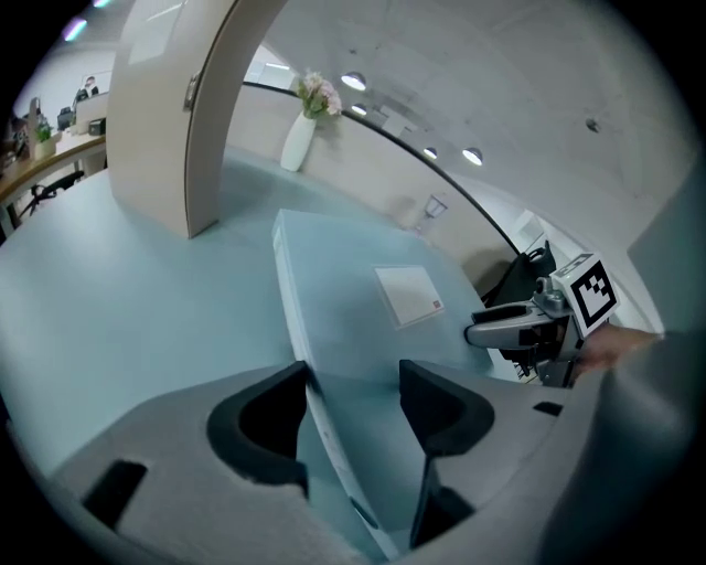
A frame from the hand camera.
Input: I want to know how far the surface at (245, 177) is from the camera.
Output: 32.7cm
Input: Distance of the surface at (444, 396) relative to the surface at (334, 307)?
Output: 7.4cm
Input: Estimate depth: the surface at (444, 396).
Output: 5.1cm
